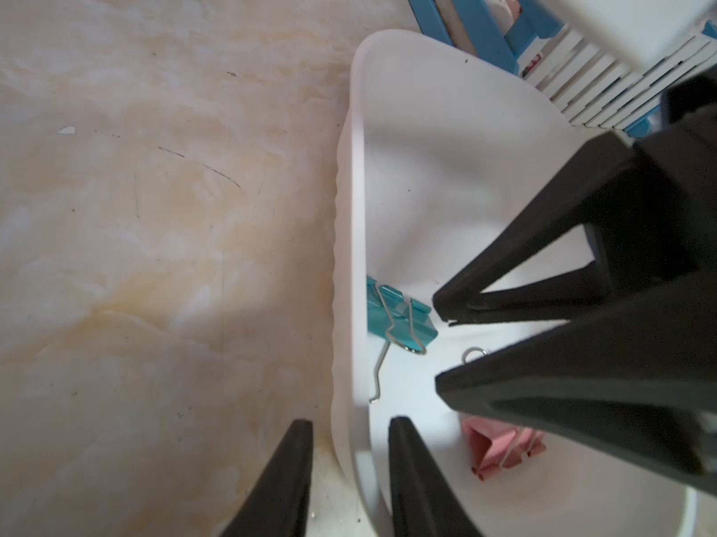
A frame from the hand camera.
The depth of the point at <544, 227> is 101 mm.
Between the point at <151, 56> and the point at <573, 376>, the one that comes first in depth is the point at <573, 376>.
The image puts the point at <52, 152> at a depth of 141 mm.
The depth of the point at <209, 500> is 121 mm.
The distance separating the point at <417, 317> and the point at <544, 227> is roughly 91 mm.
